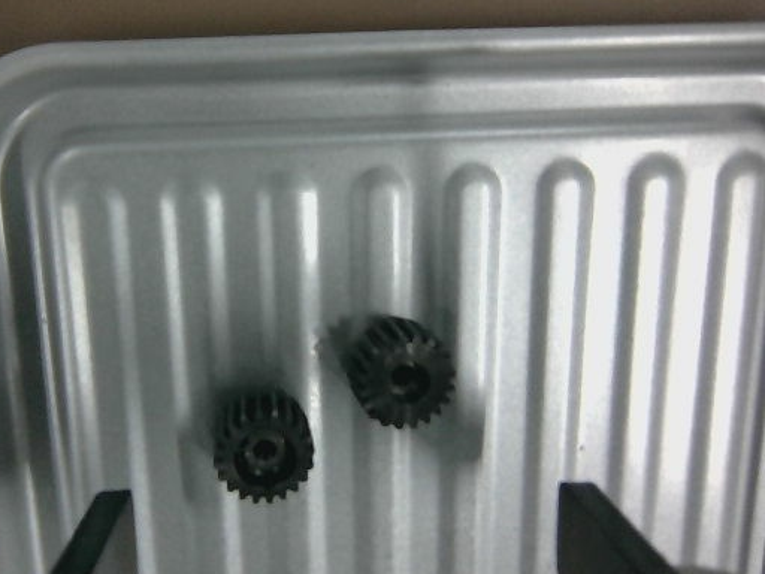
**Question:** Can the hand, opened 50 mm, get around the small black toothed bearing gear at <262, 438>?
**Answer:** yes

